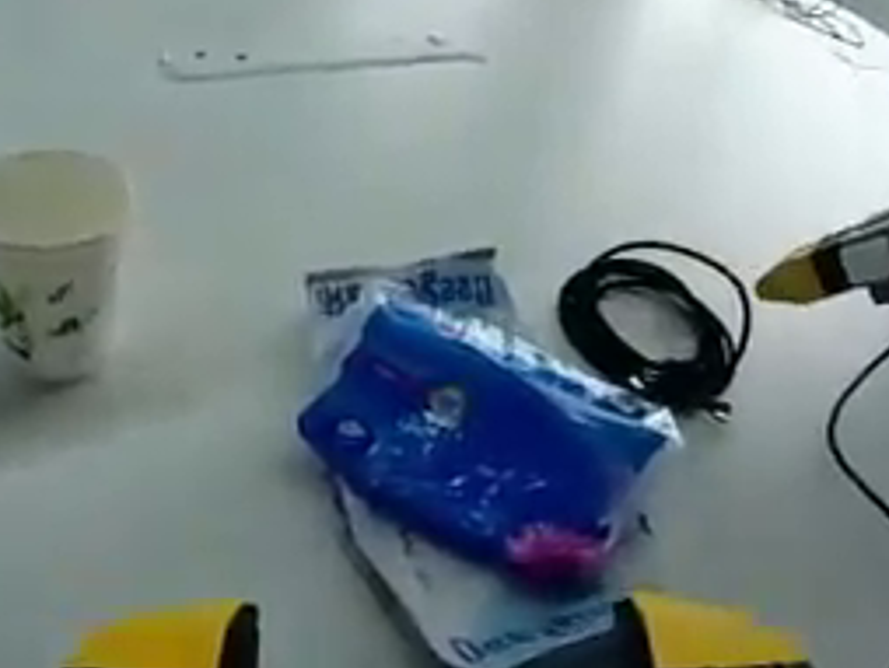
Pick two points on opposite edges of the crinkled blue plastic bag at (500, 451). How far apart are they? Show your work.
Physical span ≈ 13.0 cm
Opposite edges: (338, 368), (630, 518)
Span in the image = √((630 − 338)² + (518 − 368)²) = 328 px
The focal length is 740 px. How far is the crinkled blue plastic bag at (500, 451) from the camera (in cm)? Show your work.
Distance = focal length × physical span ÷ span in the image = 740 × 13.0 ÷ 328 = 29.3 cm
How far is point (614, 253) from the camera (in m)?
0.423
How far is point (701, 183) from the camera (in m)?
0.577
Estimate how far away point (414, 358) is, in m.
0.296
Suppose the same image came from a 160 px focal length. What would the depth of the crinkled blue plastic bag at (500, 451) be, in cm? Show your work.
Distance = focal length × physical span ÷ span in the image = 160 × 13.0 ÷ 328 = 6.3 cm
